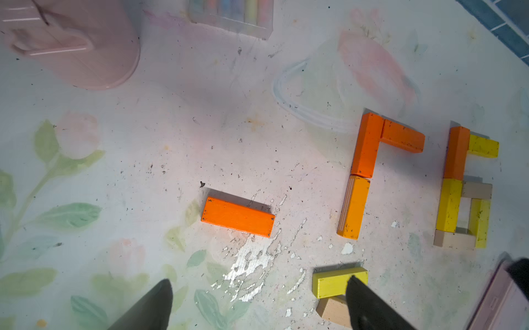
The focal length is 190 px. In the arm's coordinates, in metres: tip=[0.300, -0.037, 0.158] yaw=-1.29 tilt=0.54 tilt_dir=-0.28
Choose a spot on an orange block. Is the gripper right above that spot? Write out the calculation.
Orange block: at (223, 213)
Going straight down, the gripper lands at: (225, 219)
Error right in the image: about -0.001 m
Error up in the image: about 0.007 m
Image right, in the arm's axes = (cos(yaw), sin(yaw)) = (cos(-1.29), sin(-1.29)) = (0.277, -0.961)
Image up, in the arm's axes = (-sin(yaw), cos(yaw)) = (0.961, 0.277)
Move = error right * image right + error up * image up = -0.001 * (0.277, -0.961) + 0.007 * (0.961, 0.277) = (0.006, 0.003) m
Target = tip + move = (0.300, -0.037) + (0.006, 0.003) = (0.306, -0.034) m
Length of the move = sqrt(0.006^2 + 0.003^2) = 0.007 m
Lined up (within 0.02 m)? 0.007 < 0.02, so yes
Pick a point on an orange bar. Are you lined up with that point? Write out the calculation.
Orange bar: at (399, 136)
Going straight down, the gripper lands at: (225, 219)
Error right in the image: about 0.273 m
Error up in the image: about 0.105 m
Image right, in the arm's axes = (cos(yaw), sin(yaw)) = (cos(-1.29), sin(-1.29)) = (0.277, -0.961)
Image up, in the arm's axes = (-sin(yaw), cos(yaw)) = (0.961, 0.277)
Move = error right * image right + error up * image up = 0.273 * (0.277, -0.961) + 0.105 * (0.961, 0.277) = (0.177, -0.233) m
Target = tip + move = (0.300, -0.037) + (0.177, -0.233) = (0.477, -0.270) m
Length of the move = sqrt(0.177^2 + (-0.233)^2) = 0.293 m
Lined up (within 0.02 m)? 0.293 >= 0.02, so no
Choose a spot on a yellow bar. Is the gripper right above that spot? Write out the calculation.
Yellow bar: at (329, 282)
Going straight down, the gripper lands at: (225, 219)
Error right in the image: about 0.149 m
Error up in the image: about -0.096 m
Image right, in the arm's axes = (cos(yaw), sin(yaw)) = (cos(-1.29), sin(-1.29)) = (0.277, -0.961)
Image up, in the arm's axes = (-sin(yaw), cos(yaw)) = (0.961, 0.277)
Move = error right * image right + error up * image up = 0.149 * (0.277, -0.961) + (-0.096) * (0.961, 0.277) = (-0.051, -0.170) m
Target = tip + move = (0.300, -0.037) + (-0.051, -0.170) = (0.249, -0.207) m
Length of the move = sqrt((-0.051)^2 + (-0.170)^2) = 0.177 m
Lined up (within 0.02 m)? 0.177 >= 0.02, so no
